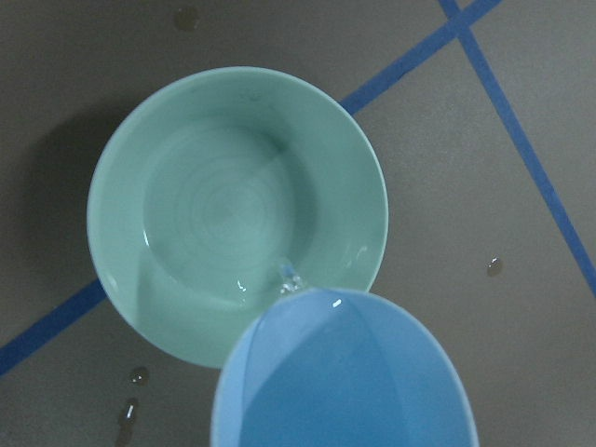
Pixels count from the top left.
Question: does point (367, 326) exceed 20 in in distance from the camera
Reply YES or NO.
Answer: NO

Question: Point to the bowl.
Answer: (232, 209)

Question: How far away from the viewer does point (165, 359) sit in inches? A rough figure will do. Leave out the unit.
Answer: 8

